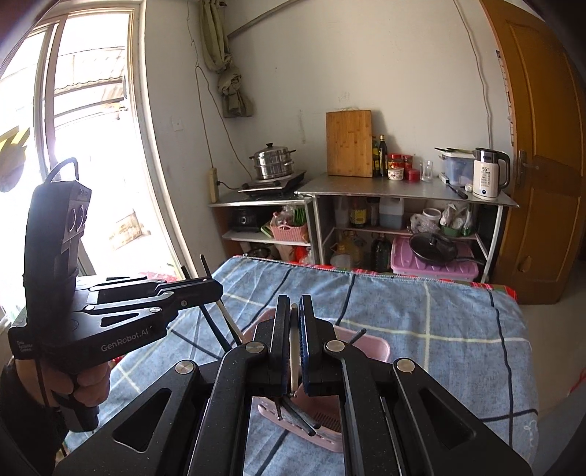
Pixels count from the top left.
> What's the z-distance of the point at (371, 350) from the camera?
~200 millimeters
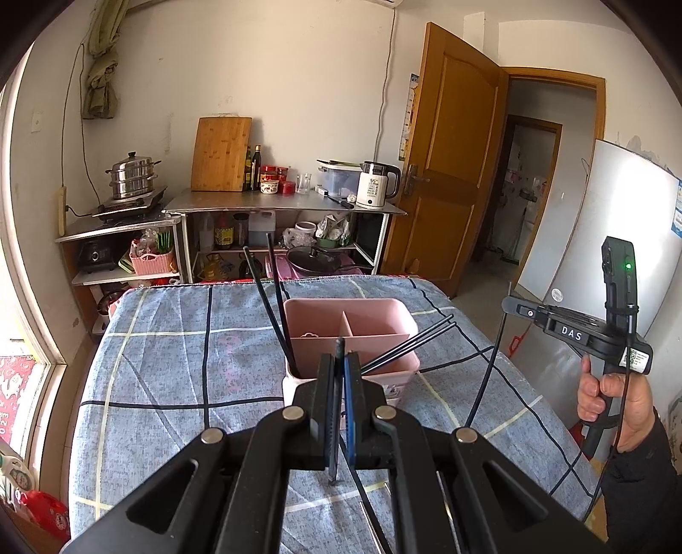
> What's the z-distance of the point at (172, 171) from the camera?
~1180 millimeters
